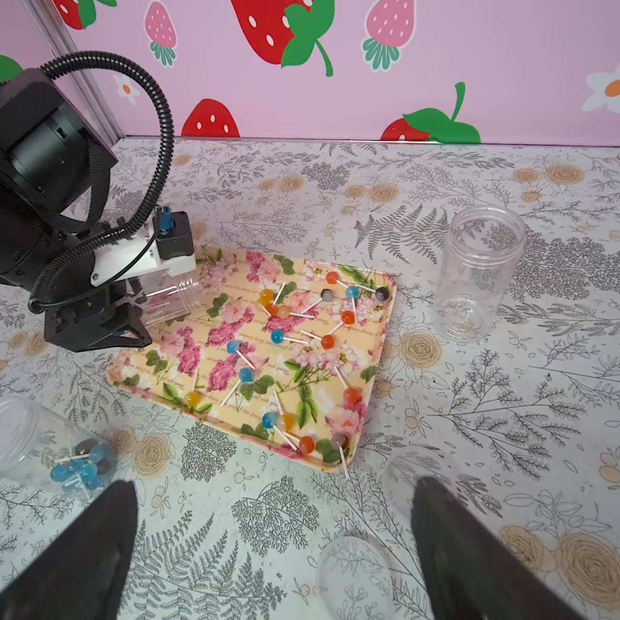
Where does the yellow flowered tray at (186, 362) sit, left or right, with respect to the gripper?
Left
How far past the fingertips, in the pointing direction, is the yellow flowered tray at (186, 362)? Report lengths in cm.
27.0 centimeters
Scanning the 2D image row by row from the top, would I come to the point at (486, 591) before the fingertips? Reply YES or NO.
NO
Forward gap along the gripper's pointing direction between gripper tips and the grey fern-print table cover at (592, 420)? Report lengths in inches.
6.0 inches
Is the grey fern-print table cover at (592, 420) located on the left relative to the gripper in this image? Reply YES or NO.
NO
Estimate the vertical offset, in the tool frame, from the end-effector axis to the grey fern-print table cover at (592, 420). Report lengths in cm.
Down: 11.7 centimeters
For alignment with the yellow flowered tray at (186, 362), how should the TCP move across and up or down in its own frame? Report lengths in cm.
Left: 10.2 centimeters, down: 14.9 centimeters
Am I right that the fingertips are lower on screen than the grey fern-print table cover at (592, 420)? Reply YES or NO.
YES
